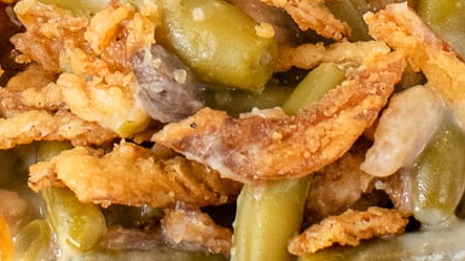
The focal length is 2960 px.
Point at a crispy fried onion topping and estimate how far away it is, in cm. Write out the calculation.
Position in the image: (288, 130)
Endpoints: (157, 146), (403, 72)
Size in pixels = √((403 - 157)² + (146 - 72)²) = 257 px
Real size ≈ 4.2 cm
Depth = focal length · real size / size in pixels = 2960 · 4.2 / 257 = 48.4 cm
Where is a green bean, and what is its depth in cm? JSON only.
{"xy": [269, 240], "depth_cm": 48.6}
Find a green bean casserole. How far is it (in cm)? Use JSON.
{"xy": [181, 66], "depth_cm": 50.3}
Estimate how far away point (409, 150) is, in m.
0.49
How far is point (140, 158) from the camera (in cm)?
49.6
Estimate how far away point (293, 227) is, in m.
0.49
